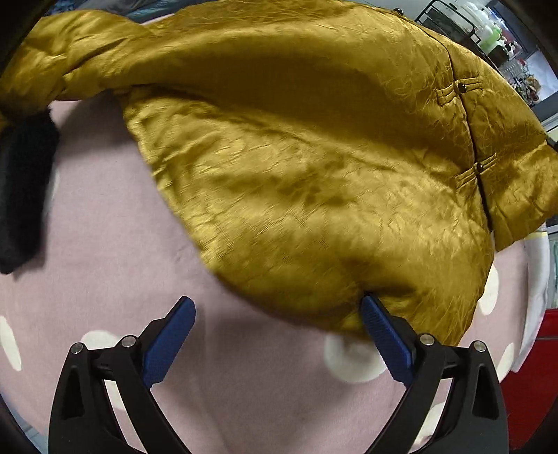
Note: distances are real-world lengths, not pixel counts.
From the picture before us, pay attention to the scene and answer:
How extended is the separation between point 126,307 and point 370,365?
0.543 ft

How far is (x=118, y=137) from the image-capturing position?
0.381 feet

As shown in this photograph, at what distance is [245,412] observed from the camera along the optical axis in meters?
0.100

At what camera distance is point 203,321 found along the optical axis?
0.359ft

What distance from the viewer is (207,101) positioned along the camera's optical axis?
0.118 metres

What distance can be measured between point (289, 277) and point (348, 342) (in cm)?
6.5

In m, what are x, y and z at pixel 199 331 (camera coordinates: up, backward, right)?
(-0.055, -0.108, -0.045)

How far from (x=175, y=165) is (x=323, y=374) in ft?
0.514

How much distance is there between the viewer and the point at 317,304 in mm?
110

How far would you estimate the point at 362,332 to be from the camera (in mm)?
115

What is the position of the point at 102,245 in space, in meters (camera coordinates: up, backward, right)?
(-0.006, -0.102, -0.111)

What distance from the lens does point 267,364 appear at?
0.366 feet

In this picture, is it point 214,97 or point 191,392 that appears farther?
point 214,97

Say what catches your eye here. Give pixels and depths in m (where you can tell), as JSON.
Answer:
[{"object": "gold satin jacket", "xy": [296, 147]}, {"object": "black fur cuff", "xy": [24, 189]}, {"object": "pink bedcover", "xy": [115, 238], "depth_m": 0.105}]

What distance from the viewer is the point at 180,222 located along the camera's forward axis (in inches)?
4.59

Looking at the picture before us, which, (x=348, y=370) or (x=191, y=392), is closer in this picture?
(x=191, y=392)

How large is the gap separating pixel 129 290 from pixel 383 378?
0.609 ft
